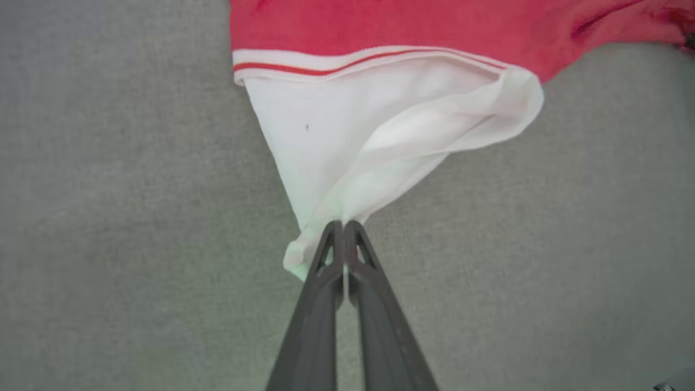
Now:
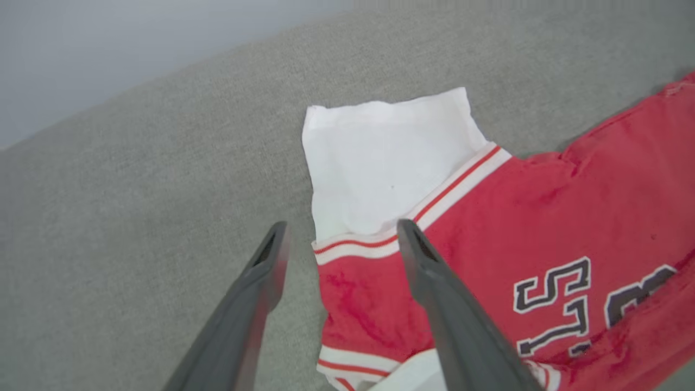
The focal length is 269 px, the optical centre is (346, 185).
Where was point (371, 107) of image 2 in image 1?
out of view
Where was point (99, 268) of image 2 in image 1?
[106, 34]
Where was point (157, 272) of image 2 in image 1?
[183, 46]
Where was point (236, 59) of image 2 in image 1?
out of view
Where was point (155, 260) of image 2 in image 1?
[183, 33]
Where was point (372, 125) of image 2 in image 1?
out of view
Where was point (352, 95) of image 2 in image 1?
out of view
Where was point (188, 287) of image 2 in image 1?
[222, 68]
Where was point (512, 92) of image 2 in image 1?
out of view
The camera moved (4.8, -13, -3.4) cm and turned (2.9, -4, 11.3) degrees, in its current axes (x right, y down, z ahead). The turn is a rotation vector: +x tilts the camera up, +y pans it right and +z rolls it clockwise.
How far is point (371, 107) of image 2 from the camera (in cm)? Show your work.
Same point in image 1: out of view, so can't triangulate
Estimated depth ≈ 24.0 cm
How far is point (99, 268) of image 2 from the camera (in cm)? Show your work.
Same point in image 1: (106, 34)
Lens distortion: too large to triangulate
Estimated depth ≈ 22.0 cm
